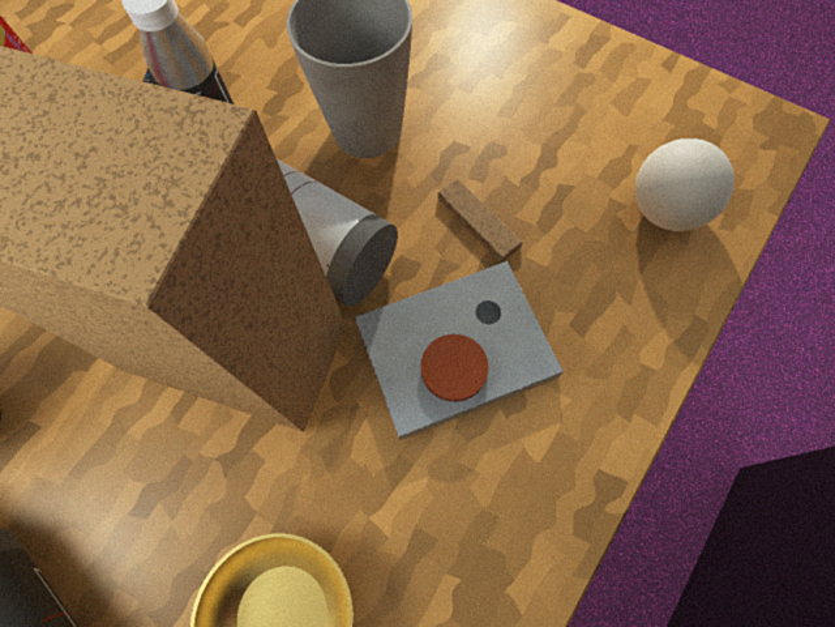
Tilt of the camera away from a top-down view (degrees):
22
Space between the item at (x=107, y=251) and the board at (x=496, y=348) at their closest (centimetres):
0.8
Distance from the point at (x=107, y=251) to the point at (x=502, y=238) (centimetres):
29.8
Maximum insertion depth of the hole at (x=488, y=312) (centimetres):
1.5
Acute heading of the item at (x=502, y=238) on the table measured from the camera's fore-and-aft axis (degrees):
35
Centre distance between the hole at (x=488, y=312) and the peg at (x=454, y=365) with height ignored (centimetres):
4.9
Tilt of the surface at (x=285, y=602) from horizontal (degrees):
0
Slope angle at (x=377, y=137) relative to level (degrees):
82
